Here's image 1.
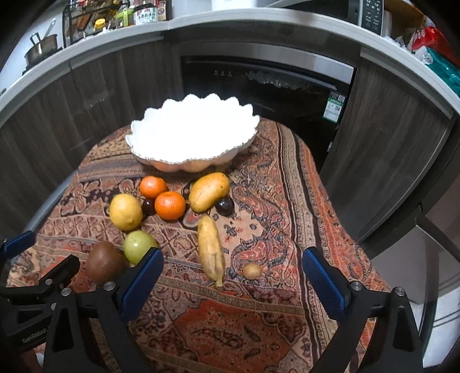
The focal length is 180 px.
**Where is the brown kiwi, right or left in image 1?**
left

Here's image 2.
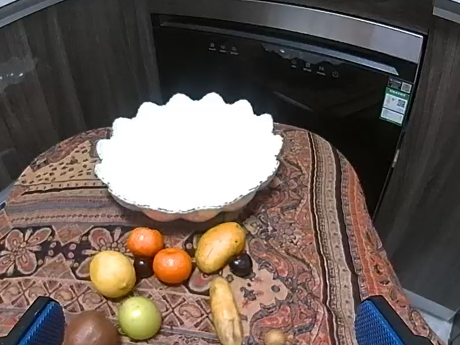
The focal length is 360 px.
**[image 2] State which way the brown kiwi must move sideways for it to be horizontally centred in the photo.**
right

